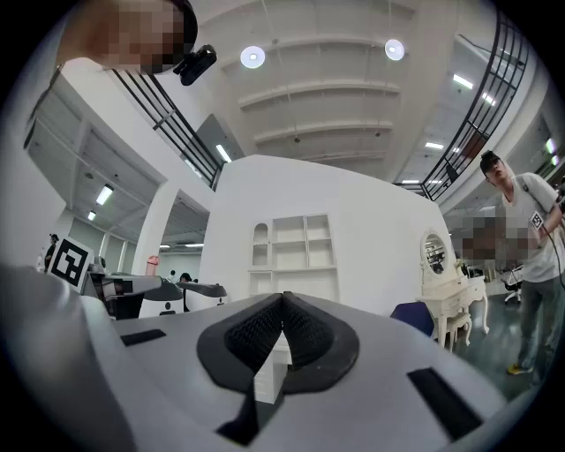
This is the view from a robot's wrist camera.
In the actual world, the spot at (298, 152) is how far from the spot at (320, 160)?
3.3 ft.
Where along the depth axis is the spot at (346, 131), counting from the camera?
14.1 ft.
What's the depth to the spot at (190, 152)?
6.8 ft.
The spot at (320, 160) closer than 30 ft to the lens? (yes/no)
Yes.
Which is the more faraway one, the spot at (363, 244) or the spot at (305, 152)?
The spot at (305, 152).
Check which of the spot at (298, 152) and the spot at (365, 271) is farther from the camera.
The spot at (298, 152).
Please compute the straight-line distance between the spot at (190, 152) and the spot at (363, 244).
10.8 ft.
